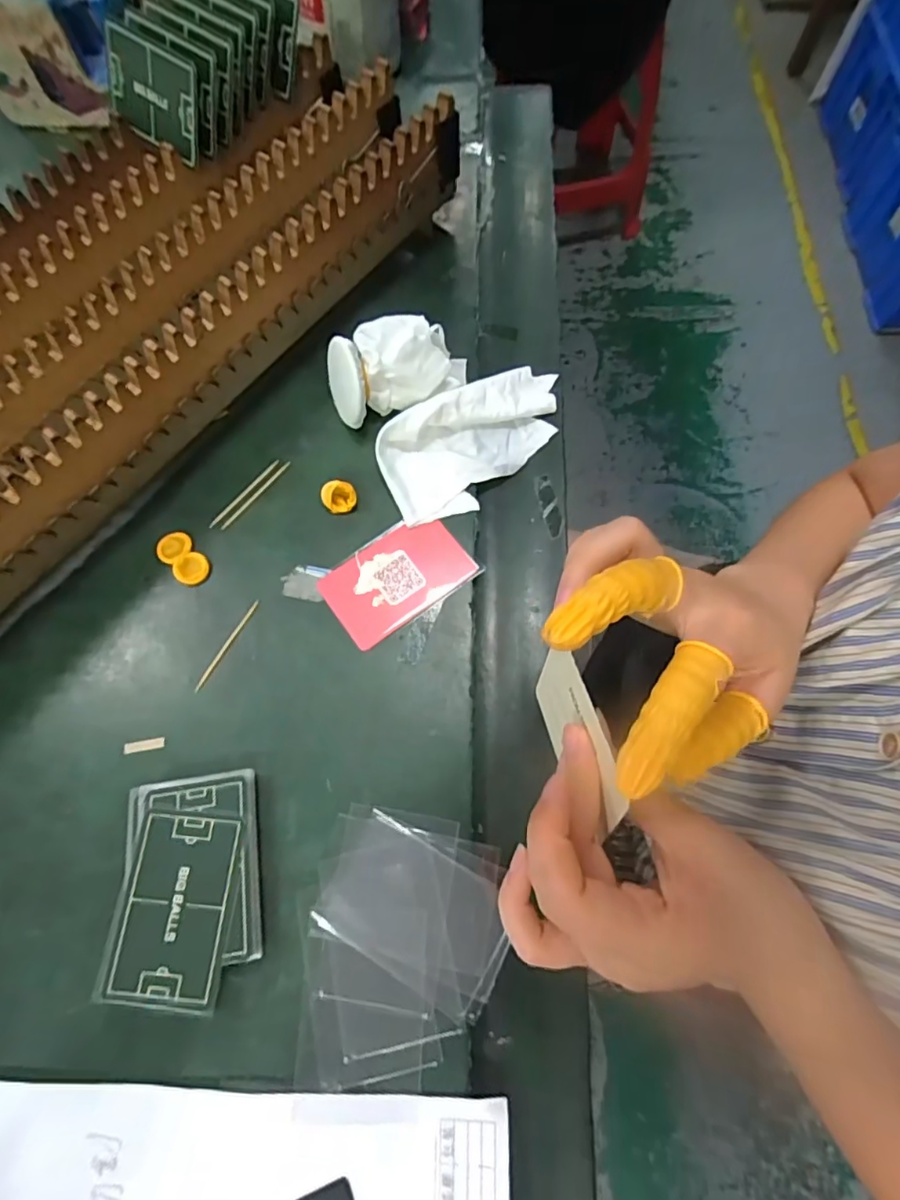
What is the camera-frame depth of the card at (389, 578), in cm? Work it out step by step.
Edge pixels: (337, 621), (455, 538)
Actual span parallel to the image plane ≈ 8.8 cm
Apparent span = √((455 − 337)² + (621 − 538)²) = 144 px
Focal length ≈ 550 px
Distance = focal length × actual span ÷ apparent span = 550 × 8.8 ÷ 144 = 33.6 cm
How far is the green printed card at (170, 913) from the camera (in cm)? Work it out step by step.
Edge pixels: (185, 813), (153, 1009)
Actual span parallel to the image plane ≈ 9.8 cm
Apparent span = √((185 − 153)² + (1009 − 813)²) = 199 px
Distance = focal length × actual span ÷ apparent span = 550 × 9.8 ÷ 199 = 27.1 cm
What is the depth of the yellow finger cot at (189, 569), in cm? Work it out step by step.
Edge pixels: (171, 569), (211, 569)
Actual span parallel to the image plane ≈ 2.5 cm
Apparent span = 211 − 171 = 40 px
Distance = focal length × actual span ÷ apparent span = 550 × 2.5 ÷ 40 = 34.4 cm
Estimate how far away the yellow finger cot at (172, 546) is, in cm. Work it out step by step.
Edge pixels: (158, 559), (189, 535)
Actual span parallel to the image plane ≈ 2.5 cm
Apparent span = √((189 − 158)² + (559 − 535)²) = 39 px
Distance = focal length × actual span ÷ apparent span = 550 × 2.5 ÷ 39 = 35.3 cm
